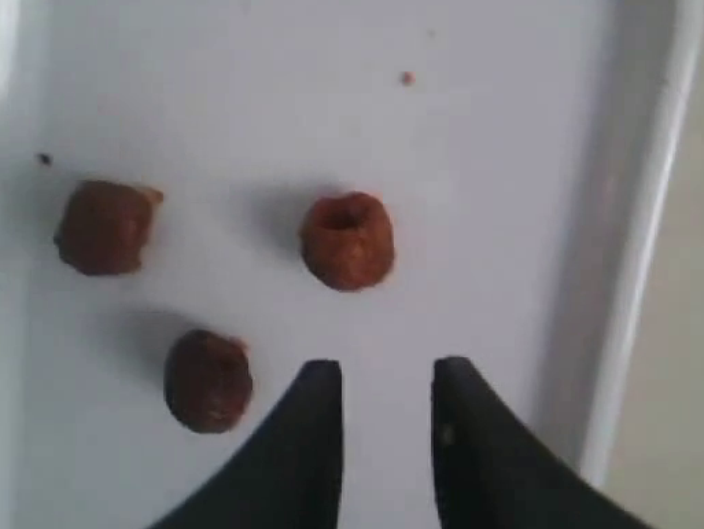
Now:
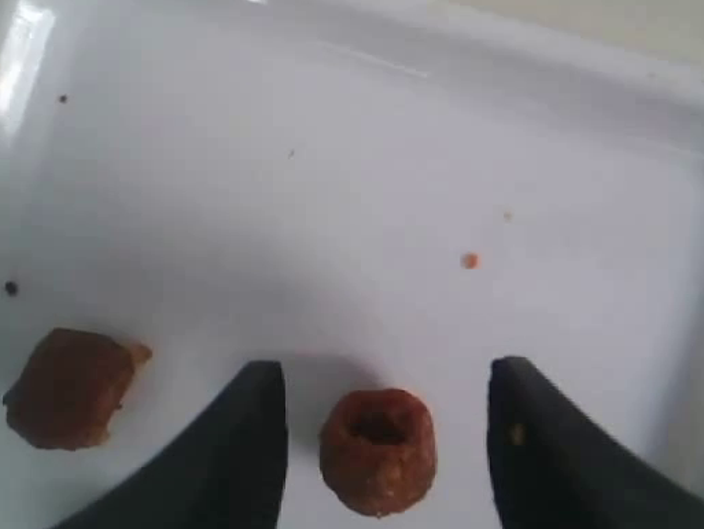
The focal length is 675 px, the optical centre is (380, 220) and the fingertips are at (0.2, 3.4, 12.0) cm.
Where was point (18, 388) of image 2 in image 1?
[62, 228]
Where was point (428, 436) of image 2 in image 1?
[384, 222]
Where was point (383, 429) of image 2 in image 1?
[347, 222]
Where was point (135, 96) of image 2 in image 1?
out of view
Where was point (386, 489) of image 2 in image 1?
[352, 264]
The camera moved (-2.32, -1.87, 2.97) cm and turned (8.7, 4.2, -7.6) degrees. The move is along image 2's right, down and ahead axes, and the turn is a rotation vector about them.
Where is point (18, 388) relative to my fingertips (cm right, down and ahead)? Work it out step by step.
Match in image 1: (62, 228)
Lens distortion: small
With the camera's turn undone = (62, 228) rotated by (-8.7, -4.2, 7.6) degrees = (-9, 286)
Shift in y = 286 - 388 = -102 px
Pixels from centre = 286 - 220 = 66 px
Depth = (focal length · move down - pixels from centre · move ahead) / shift = (675 · (-1.87) - 66 · 2.97) / (-102) = (-1262.25 - 196.02) / (-102) = -1458.27 / (-102) = 14.3 cm
Right of the camera = (x - centre x) · depth / focal length = (18 - 380) · 14.3 / 675 = -7.7 cm
Down from the camera = (y - centre y) · depth / focal length = (388 - 220) · 14.3 / 675 = 3.6 cm
Offset = (right, down, depth) - fingertips = (-7.7, 3.6, 14.3) - (0.2, 3.4, 12.0) = (-7.9, 0.2, 2.3) cm
Between the fingers? no
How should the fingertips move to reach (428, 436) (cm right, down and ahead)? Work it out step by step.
Match in image 1: (384, 222)
Lens distortion: small
With the camera's turn undone = (384, 222) rotated by (-8.7, -4.2, 7.6) degrees = (327, 322)
Shift in y = 322 - 436 = -114 px
Pixels from centre = 322 - 220 = 102 px
Depth = (focal length · move down - pixels from centre · move ahead) / shift = (675 · (-1.87) - 102 · 2.97) / (-114) = (-1262.25 - 302.94) / (-114) = -1565.19 / (-114) = 13.7 cm
Right of the camera = (x - centre x) · depth / focal length = (428 - 380) · 13.7 / 675 = 1.0 cm
Down from the camera = (y - centre y) · depth / focal length = (436 - 220) · 13.7 / 675 = 4.4 cm
Offset = (right, down, depth) - fingertips = (1.0, 4.4, 13.7) - (0.2, 3.4, 12.0) = (0.8, 1.0, 1.7) cm
Between the fingers? maybe
